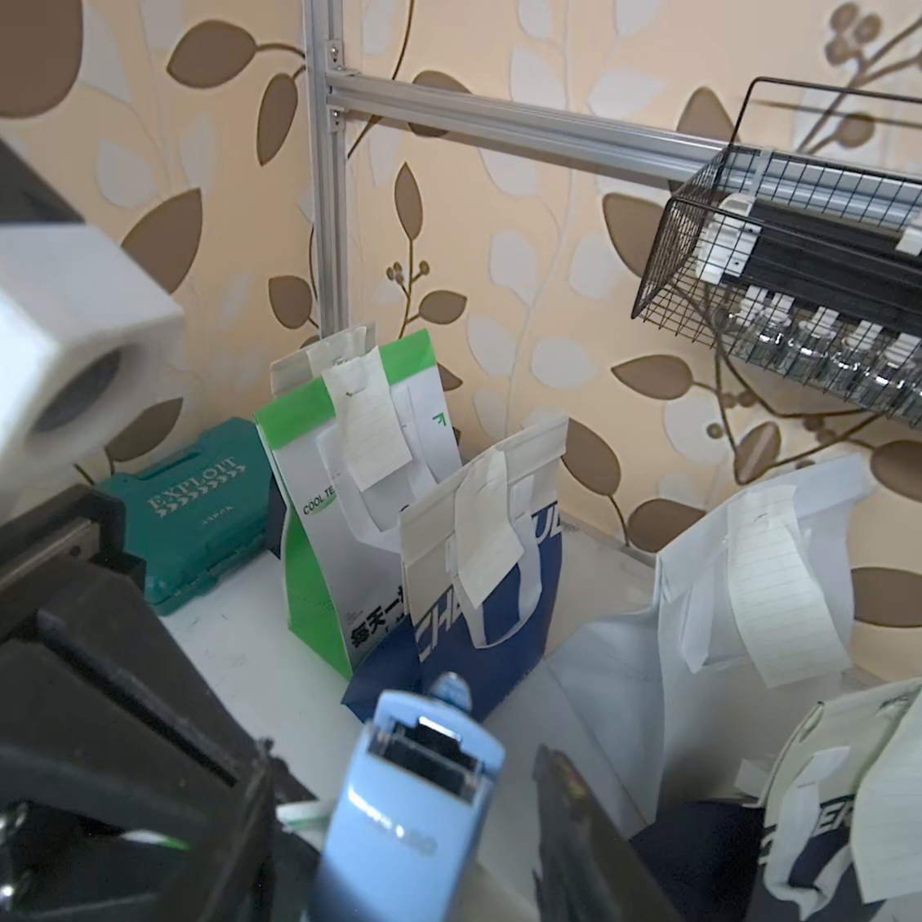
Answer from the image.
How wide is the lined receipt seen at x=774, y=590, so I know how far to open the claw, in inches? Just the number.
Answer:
2.8
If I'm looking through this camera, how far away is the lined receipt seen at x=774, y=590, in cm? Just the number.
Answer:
42.7
